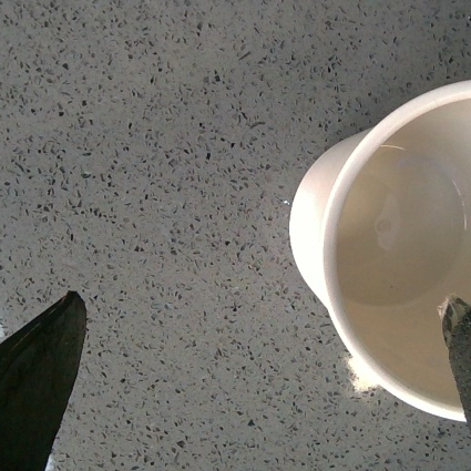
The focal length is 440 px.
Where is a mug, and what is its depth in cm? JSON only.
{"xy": [449, 198], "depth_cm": 20.0}
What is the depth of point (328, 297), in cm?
11.5
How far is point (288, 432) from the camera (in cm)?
21.0
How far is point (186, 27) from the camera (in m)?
0.198
